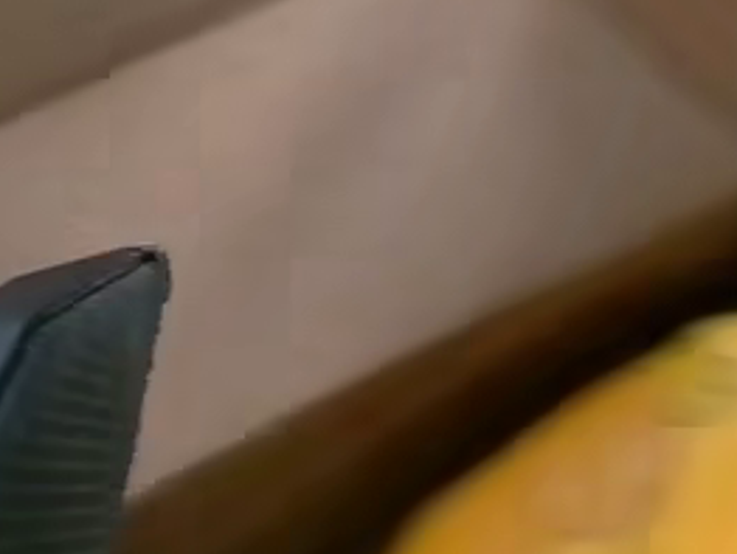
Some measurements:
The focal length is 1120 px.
When point 105,91 and point 116,496 are compared by distance to the camera, the closer is point 116,496.
When point 541,527 and point 54,341 are compared by distance to the camera, the closer is point 54,341.
When point 504,1 and point 524,459 are compared by distance to the camera, the closer is point 524,459.
Measured from the camera, point 507,46 is 28.5 cm away.
The segment joining point 541,527 and point 504,1 has a length of 17.1 cm.
